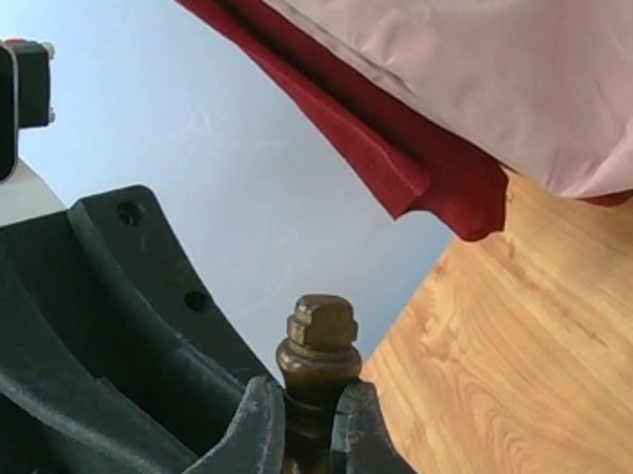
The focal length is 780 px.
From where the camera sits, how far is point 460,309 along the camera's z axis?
61.1 cm

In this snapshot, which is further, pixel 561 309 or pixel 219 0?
pixel 561 309

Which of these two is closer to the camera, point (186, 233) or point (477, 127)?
point (477, 127)

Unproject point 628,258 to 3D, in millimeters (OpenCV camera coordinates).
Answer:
(187, 13, 455)

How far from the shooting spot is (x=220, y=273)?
0.734m

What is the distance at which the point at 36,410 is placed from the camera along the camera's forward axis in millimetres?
163

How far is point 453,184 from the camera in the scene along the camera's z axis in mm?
438

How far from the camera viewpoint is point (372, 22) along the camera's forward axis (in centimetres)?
37.0

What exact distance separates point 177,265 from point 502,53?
0.781 feet

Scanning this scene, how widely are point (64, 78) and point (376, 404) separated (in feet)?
2.022

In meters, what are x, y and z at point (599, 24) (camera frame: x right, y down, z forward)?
(0.157, -0.117, 0.432)

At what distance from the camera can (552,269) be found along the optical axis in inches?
20.53

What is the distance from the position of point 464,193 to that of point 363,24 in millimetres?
121

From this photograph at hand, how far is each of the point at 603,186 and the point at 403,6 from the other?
12.8 cm

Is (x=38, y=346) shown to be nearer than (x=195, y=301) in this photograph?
Yes

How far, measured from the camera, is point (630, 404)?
387mm

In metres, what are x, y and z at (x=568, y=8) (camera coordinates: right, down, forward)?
(0.139, -0.125, 0.430)

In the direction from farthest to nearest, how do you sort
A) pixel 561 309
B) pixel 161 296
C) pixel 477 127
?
1. pixel 561 309
2. pixel 477 127
3. pixel 161 296

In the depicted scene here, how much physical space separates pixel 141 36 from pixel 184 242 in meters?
0.182

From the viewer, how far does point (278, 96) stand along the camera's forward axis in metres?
0.695

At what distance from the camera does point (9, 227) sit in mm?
203

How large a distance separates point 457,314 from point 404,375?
7.0cm

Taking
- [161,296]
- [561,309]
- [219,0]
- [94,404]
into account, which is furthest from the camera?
[561,309]
